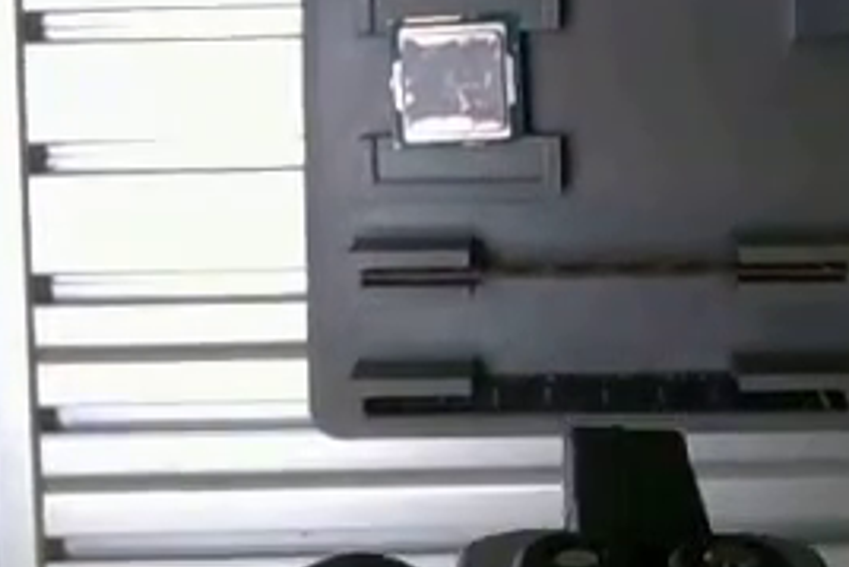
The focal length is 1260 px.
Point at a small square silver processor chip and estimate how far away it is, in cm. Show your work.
Pixel: (454, 80)
Edge pixels: (454, 20), (454, 144)
Span in the image = 144 − 20 = 124 px
Physical span ≈ 3.5 cm
Distance from the camera = focal length × physical span / span in the image = 1260 × 3.5 / 124 = 35.6 cm
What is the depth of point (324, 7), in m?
0.362
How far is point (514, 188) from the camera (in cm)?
35.6
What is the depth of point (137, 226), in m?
0.373
